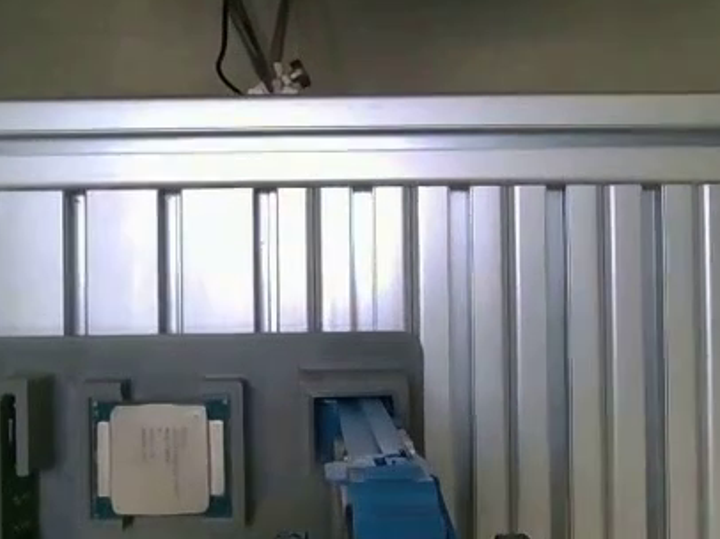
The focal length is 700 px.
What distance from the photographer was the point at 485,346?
28.7 centimetres

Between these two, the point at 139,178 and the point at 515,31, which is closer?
the point at 139,178

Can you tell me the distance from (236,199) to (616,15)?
1.077m

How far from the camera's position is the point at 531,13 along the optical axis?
1163 mm

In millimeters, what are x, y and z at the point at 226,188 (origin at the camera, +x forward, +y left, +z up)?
(287, 55, 33)

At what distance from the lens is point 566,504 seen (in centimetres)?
28.5

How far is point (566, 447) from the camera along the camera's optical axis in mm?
286

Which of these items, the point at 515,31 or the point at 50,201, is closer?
the point at 50,201

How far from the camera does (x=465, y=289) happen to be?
0.945ft

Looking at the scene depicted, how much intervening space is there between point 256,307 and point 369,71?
36.51 inches

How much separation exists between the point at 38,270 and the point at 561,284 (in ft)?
0.706

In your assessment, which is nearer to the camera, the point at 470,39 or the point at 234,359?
the point at 234,359

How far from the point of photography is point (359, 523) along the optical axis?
0.128m

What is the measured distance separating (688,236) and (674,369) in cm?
5.6

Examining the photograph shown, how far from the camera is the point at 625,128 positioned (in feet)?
0.963

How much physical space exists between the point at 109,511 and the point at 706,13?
1.248 m

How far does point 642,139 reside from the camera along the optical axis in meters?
0.294

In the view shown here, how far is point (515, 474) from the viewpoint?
11.22 inches

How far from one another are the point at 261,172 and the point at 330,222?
3.5cm

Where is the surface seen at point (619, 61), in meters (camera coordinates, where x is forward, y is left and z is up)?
(1.162, -0.429, 0.344)

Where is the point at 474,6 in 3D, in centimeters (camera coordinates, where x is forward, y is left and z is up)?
(116.0, -18.8, 43.5)
